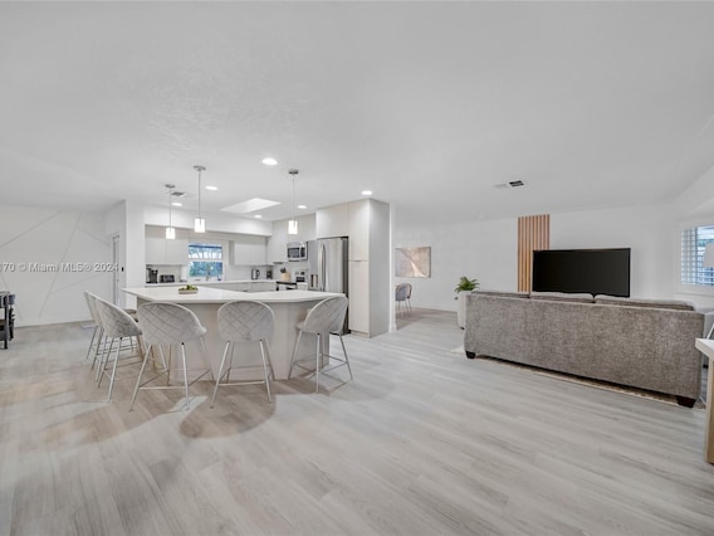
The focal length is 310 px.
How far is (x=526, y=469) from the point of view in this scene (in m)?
1.83

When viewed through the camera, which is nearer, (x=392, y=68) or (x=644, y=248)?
(x=392, y=68)

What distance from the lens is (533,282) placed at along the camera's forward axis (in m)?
6.63

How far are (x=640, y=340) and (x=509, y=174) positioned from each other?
2250 millimetres

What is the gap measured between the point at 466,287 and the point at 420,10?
19.0 feet

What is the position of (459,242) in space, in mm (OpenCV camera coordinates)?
(2745, -691, 8131)

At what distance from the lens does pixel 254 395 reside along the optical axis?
2.88 metres

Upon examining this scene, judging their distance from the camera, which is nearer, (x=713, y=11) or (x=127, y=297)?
(x=713, y=11)

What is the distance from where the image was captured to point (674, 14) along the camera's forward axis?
141cm

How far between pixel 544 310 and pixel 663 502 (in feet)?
6.93

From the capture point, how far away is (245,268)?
7890 mm

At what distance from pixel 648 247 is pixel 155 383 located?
321 inches

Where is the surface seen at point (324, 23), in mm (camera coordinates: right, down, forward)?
(-154, -1184, 1479)

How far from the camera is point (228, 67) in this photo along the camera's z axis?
1.81 m

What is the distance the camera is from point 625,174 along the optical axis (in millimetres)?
3834

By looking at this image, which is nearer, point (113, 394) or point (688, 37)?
point (688, 37)

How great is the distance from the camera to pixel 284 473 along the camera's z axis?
180 cm

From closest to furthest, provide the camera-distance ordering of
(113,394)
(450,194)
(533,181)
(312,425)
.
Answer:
(312,425)
(113,394)
(533,181)
(450,194)

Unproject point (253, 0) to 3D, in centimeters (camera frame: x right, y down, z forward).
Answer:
(-46, -119, 136)

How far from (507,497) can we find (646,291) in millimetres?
6307

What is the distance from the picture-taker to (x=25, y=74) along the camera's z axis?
1900 mm

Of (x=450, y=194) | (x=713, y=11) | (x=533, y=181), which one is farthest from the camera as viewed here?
(x=450, y=194)

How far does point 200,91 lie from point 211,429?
7.85 ft
